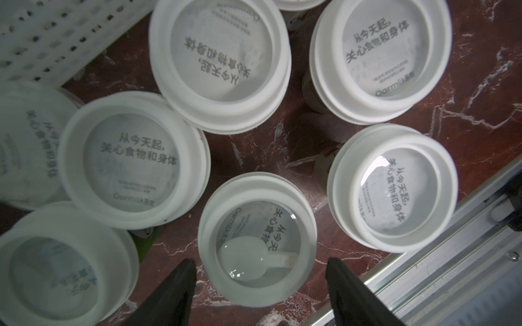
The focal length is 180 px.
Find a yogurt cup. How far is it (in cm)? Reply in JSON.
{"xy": [134, 156], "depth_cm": 10.2}
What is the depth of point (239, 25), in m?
0.10
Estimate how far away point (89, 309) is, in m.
0.10
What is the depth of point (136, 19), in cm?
14.9
